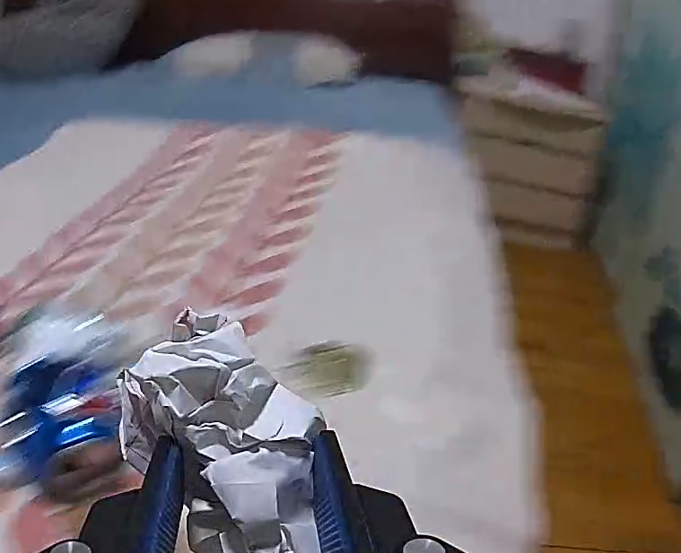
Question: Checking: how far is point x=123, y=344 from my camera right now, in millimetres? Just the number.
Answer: 474

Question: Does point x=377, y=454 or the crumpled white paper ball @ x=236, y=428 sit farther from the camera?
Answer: point x=377, y=454

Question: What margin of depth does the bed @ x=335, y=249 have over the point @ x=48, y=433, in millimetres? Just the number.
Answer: 359

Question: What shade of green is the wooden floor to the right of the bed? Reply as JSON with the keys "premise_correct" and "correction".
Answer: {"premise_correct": false, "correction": "The floor is not green; it is an orange-brown wood colour."}

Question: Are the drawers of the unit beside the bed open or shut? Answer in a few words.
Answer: They look shut.

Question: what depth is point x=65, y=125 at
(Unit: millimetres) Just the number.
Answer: 1072

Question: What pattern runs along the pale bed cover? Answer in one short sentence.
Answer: It has pink, red and beige stripes with repeated slanted, leaf-like marks.

